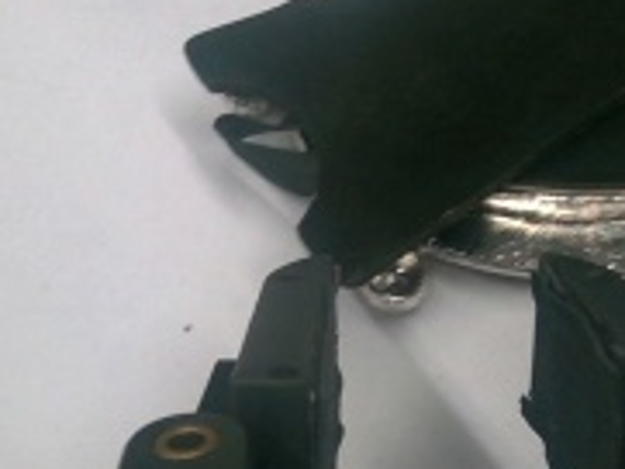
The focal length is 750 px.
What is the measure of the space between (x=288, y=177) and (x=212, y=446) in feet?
0.294

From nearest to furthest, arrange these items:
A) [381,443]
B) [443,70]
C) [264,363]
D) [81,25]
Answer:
1. [264,363]
2. [381,443]
3. [443,70]
4. [81,25]

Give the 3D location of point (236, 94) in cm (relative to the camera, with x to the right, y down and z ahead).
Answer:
(-1.5, -2.8, 15.6)

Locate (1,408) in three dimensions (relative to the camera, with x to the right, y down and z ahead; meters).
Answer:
(-0.055, 0.032, 0.138)

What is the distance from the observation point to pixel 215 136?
0.166 meters

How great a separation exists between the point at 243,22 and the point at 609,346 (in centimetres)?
11.3

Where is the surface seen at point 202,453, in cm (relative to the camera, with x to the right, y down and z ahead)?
(-1.0, 1.9, 6.6)

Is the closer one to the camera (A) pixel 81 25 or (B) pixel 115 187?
(B) pixel 115 187

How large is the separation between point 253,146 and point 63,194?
0.139 feet

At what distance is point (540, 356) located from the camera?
0.303 ft

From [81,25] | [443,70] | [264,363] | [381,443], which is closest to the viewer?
[264,363]

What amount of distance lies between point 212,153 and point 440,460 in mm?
81

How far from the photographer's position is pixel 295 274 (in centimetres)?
9.4

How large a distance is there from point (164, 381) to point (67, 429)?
0.018 m

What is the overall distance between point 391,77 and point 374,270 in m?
0.040

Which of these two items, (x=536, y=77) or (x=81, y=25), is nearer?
(x=536, y=77)

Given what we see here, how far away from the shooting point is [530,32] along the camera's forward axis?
14.9 cm

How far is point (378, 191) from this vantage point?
0.452 ft

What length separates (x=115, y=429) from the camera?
13.3cm

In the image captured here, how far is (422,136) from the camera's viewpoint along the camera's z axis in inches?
5.52

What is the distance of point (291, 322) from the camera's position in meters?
0.082

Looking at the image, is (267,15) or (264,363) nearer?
(264,363)

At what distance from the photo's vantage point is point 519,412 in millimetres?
124
